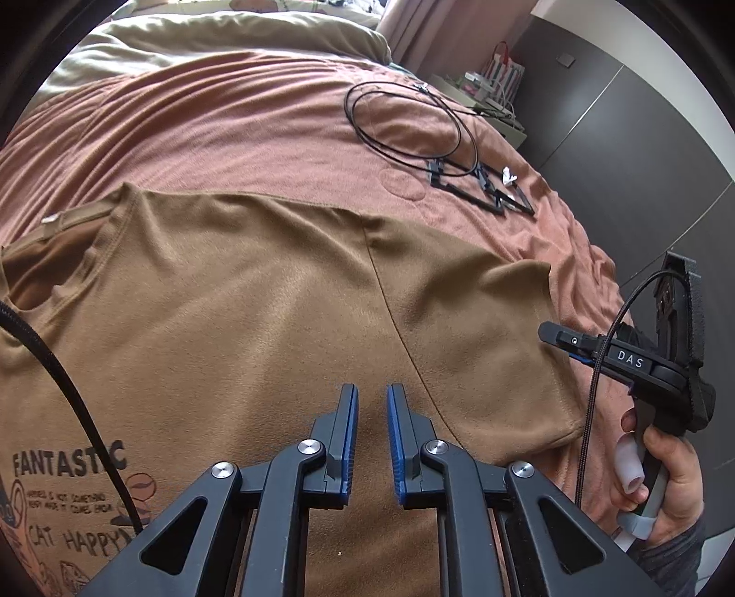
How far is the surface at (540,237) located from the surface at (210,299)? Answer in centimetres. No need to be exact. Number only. 37
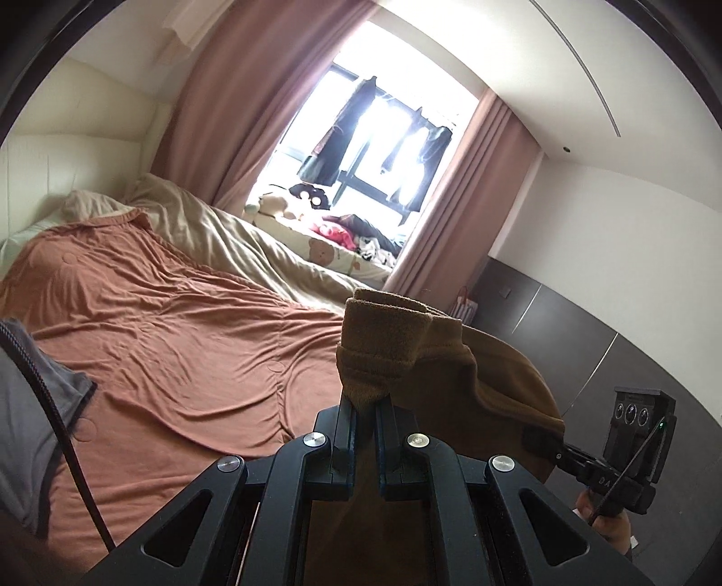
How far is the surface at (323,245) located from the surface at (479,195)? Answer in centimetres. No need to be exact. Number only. 123
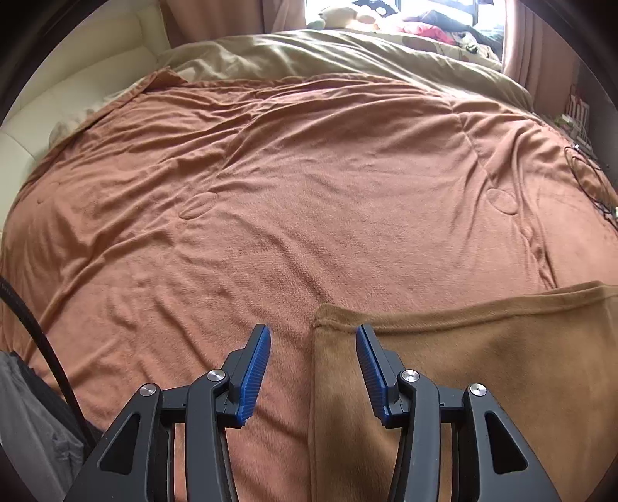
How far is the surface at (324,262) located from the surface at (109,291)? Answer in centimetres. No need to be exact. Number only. 24
